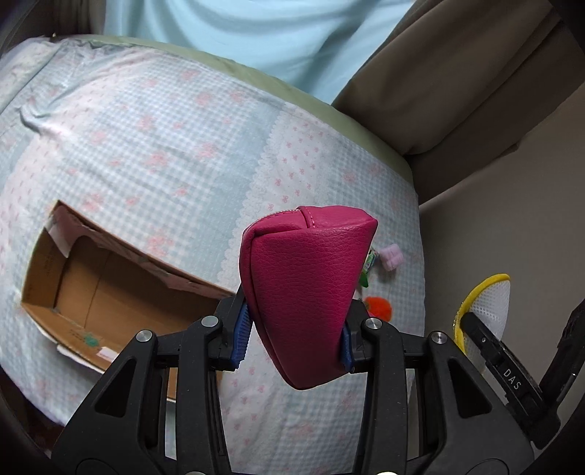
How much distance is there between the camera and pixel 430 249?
763 mm

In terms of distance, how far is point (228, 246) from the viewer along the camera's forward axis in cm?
38.8

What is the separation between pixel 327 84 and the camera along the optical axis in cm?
79.3

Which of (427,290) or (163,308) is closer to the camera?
(163,308)

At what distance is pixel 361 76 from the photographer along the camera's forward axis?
58.8 centimetres

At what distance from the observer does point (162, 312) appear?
0.293m

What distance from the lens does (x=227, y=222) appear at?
402 millimetres

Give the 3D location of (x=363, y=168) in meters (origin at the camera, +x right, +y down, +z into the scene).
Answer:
(0.201, -0.157, 0.610)

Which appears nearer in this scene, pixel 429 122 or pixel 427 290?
pixel 429 122

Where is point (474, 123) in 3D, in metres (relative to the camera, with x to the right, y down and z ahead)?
(0.623, -0.345, 0.527)

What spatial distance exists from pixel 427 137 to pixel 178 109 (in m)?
0.766

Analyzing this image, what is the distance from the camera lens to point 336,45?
644mm

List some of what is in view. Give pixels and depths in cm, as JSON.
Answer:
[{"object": "open cardboard box", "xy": [110, 292], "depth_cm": 26.1}, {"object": "pale checked sheet", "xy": [153, 138], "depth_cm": 38.3}, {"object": "magenta zip pouch", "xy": [307, 292], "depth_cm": 8.2}]

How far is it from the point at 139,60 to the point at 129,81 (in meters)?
0.112

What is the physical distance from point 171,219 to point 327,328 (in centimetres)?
36.0

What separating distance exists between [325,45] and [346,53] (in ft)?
0.283

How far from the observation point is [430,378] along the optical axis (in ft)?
0.169

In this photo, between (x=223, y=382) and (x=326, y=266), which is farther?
(x=223, y=382)
